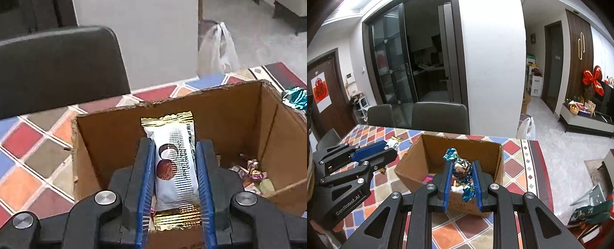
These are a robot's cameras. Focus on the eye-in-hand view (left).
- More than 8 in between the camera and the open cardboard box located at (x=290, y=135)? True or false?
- true
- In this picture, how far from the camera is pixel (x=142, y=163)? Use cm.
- It's roughly 10.5 cm from the lens.
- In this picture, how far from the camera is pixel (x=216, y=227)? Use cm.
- Close to 7.7 cm.
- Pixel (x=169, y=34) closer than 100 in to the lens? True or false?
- true
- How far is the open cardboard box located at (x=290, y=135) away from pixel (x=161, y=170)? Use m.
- Roughly 0.219 m.
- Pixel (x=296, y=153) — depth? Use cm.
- 27.6 cm from the camera.
